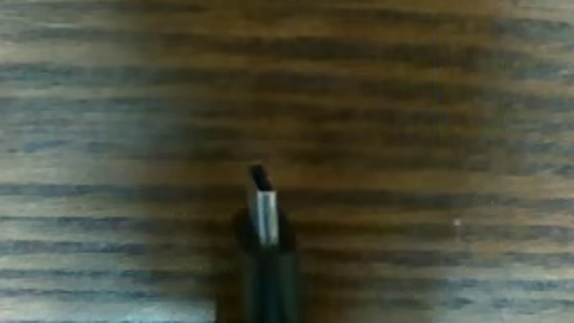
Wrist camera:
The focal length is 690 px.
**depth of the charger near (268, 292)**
Looks like 9.0 centimeters.

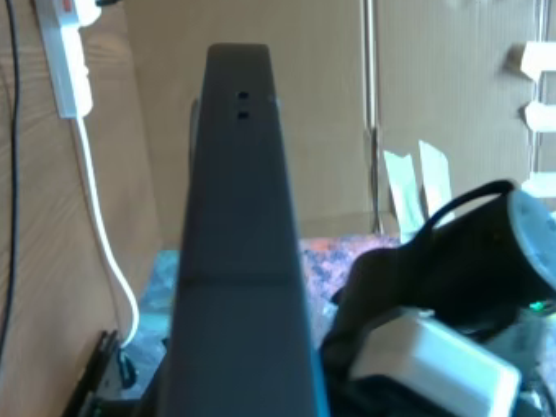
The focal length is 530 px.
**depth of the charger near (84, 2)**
Looks like 54.1 centimeters.

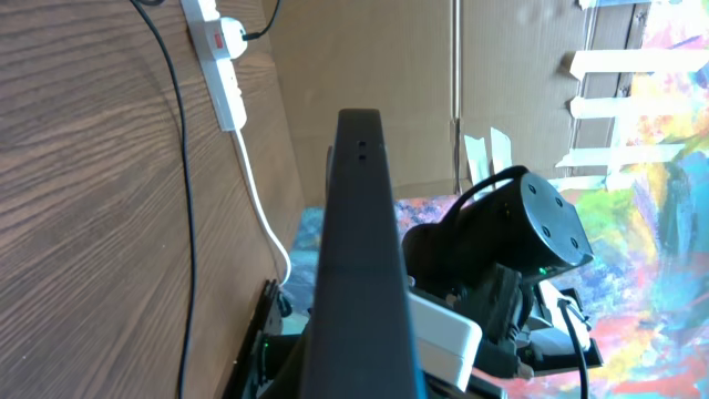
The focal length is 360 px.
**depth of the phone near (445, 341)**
Looks like 12.5 centimeters.

